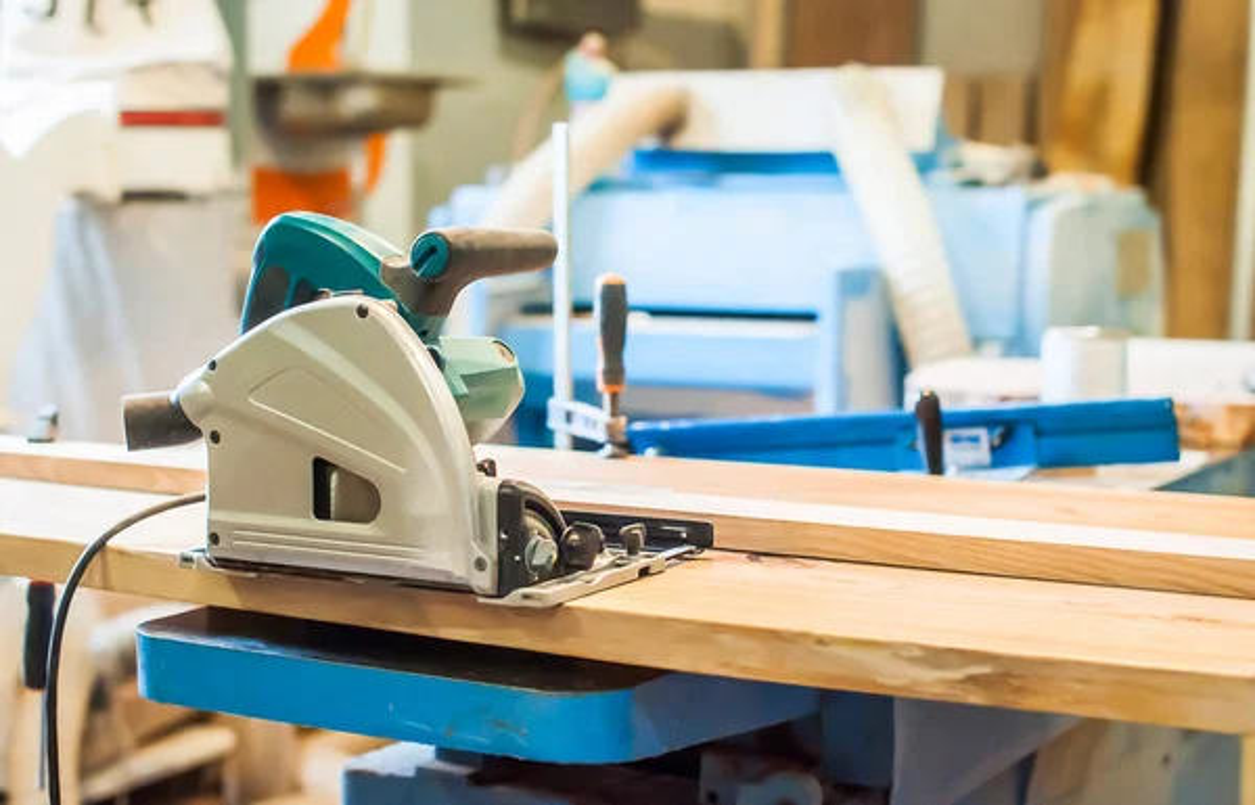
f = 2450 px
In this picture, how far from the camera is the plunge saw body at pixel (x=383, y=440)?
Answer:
153.3 cm
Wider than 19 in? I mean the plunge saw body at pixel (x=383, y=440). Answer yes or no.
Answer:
no
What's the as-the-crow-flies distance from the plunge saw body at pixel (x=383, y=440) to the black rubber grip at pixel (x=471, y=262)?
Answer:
13.1 cm
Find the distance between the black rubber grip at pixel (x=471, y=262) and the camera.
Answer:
157.2 cm
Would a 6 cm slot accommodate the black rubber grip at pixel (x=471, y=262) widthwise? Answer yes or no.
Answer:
yes
